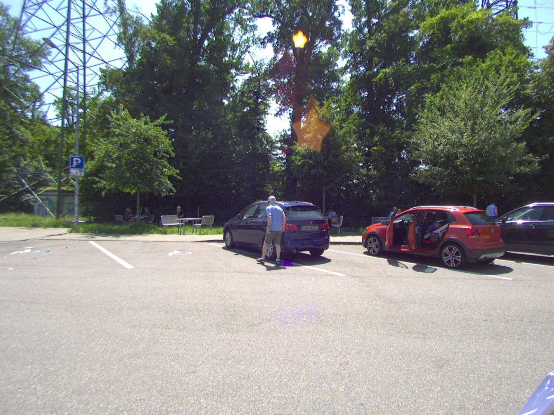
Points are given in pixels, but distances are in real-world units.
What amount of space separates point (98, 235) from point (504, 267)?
15.3 meters

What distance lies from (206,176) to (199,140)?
2.68 meters

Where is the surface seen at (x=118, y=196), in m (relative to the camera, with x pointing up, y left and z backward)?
(0.91, 13.83, -30.32)

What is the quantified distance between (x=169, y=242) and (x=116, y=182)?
249 inches

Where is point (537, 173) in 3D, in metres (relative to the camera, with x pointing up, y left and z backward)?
(1.88, -14.72, -19.06)

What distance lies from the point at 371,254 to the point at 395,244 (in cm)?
81

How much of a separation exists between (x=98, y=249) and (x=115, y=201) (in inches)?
810

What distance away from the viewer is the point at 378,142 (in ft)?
83.0

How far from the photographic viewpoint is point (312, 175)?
1840 cm

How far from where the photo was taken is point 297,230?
894 centimetres

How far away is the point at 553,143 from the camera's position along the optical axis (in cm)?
2059

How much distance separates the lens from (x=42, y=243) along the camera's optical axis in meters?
12.8

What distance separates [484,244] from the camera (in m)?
7.80

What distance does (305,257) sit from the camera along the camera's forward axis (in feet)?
31.4

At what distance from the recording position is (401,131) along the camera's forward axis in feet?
86.0

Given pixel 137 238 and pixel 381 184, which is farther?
pixel 381 184

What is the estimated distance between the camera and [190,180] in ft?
86.4

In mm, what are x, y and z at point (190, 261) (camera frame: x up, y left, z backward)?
(-1325, 2188, -8790)

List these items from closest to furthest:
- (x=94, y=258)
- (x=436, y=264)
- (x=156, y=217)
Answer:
(x=436, y=264)
(x=94, y=258)
(x=156, y=217)

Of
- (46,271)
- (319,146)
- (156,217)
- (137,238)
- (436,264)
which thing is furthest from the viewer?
(156,217)

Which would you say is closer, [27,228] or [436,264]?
[436,264]

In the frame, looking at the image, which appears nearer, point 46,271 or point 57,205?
point 46,271

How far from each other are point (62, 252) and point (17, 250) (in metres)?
1.68
